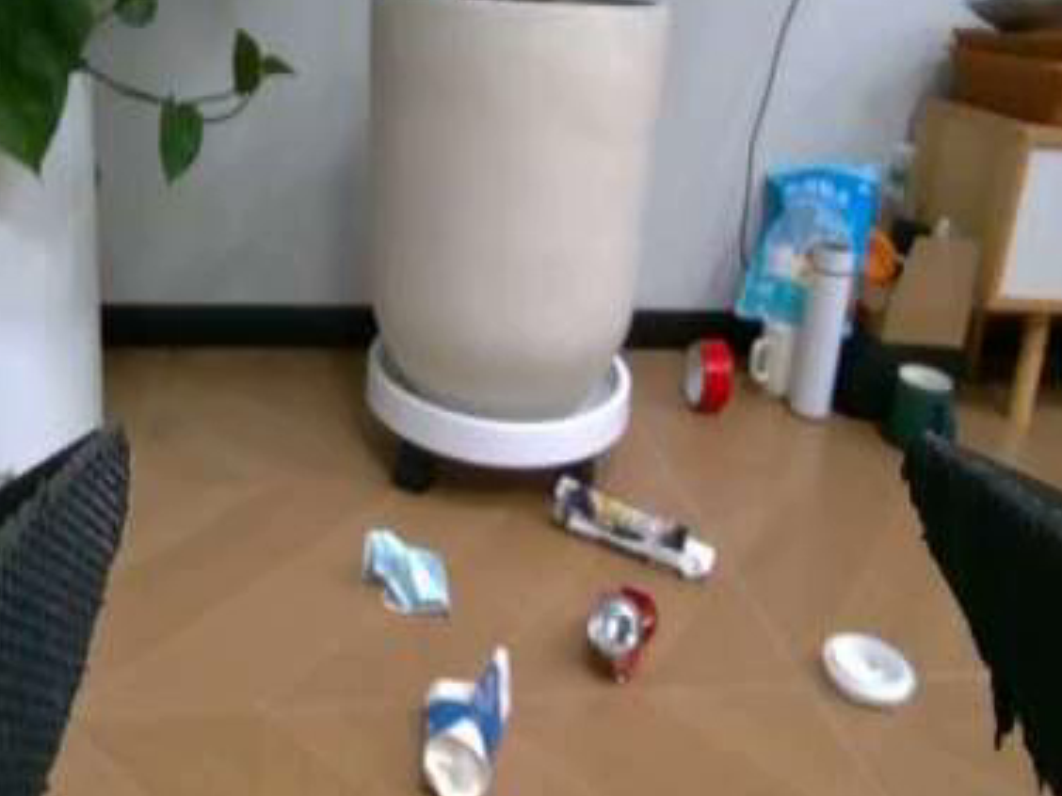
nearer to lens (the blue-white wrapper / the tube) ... blue-white wrapper
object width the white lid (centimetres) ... 10.0
